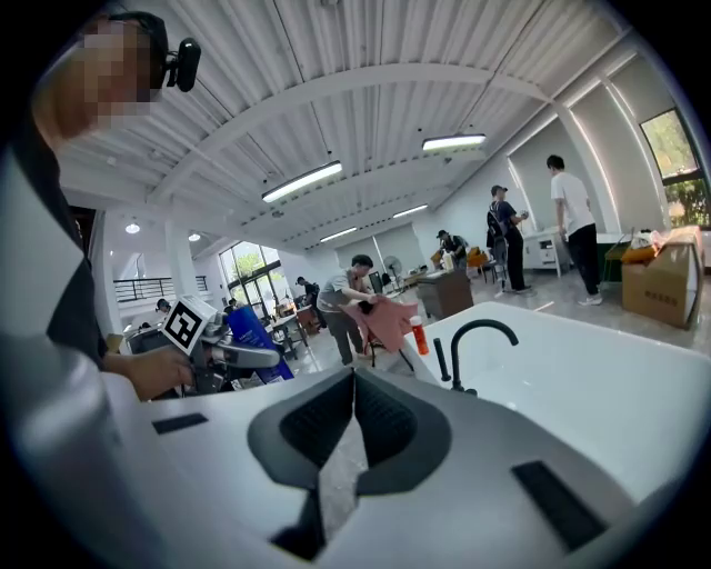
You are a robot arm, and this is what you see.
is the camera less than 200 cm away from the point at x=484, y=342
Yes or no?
Yes
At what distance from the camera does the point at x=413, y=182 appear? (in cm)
371.9
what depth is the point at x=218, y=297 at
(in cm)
463.5
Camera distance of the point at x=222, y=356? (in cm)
20.1
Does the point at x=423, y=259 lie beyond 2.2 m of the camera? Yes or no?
Yes
